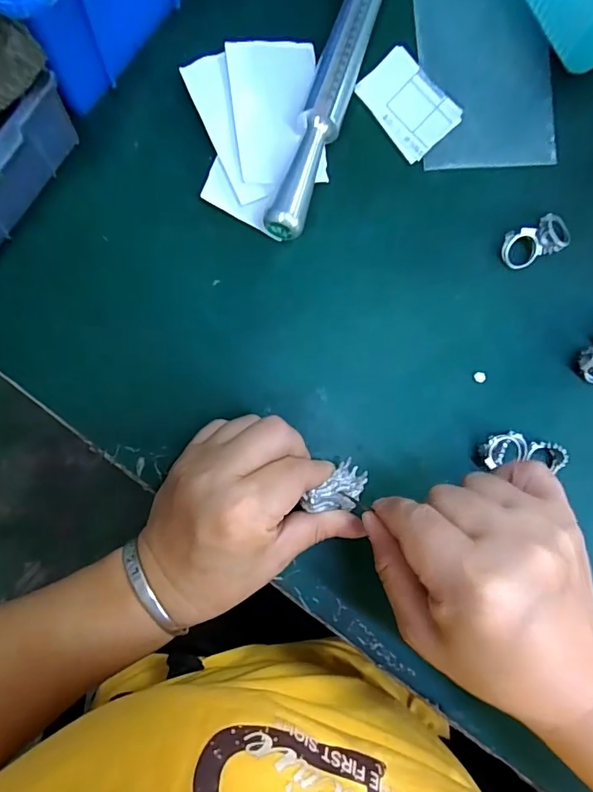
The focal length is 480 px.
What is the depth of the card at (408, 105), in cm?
27.3
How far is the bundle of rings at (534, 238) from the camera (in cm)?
28.0
